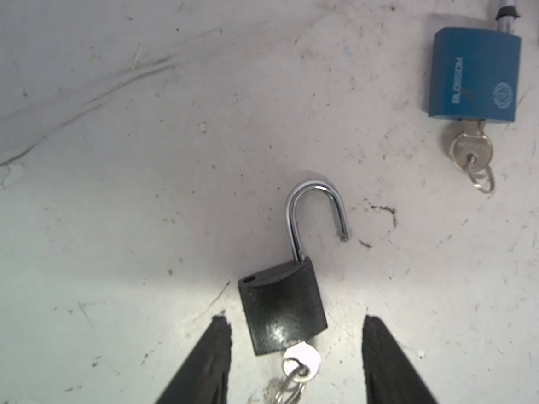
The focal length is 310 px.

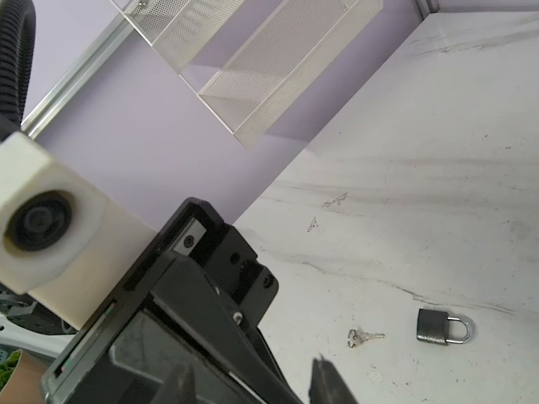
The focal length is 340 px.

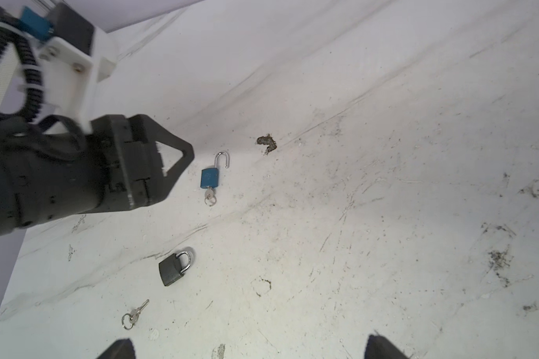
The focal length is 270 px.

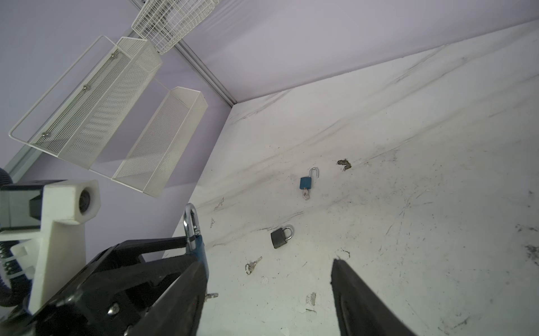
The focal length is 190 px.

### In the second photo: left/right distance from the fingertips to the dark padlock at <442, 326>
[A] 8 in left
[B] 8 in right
[B]

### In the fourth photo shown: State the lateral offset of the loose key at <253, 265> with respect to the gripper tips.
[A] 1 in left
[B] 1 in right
[A]

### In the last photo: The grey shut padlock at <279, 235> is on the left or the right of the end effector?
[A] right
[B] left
[A]

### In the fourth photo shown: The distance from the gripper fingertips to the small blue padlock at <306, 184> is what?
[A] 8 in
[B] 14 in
[B]

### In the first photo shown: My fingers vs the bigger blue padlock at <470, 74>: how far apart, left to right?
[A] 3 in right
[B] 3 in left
[A]

